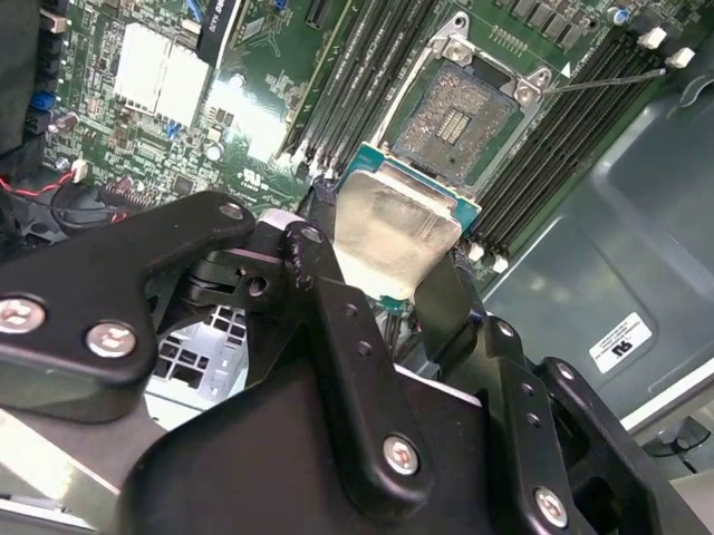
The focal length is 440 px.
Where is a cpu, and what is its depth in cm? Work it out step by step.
Position in the image: (393, 230)
Endpoints: (336, 201), (439, 259)
Span in the image = √((439 - 336)² + (259 - 201)²) = 118 px
True span ≈ 4.1 cm
Distance from the camera = focal length · true span / span in the image = 440 · 4.1 / 118 = 15.3 cm
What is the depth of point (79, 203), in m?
0.290
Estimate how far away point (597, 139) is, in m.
0.258
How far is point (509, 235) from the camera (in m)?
0.296
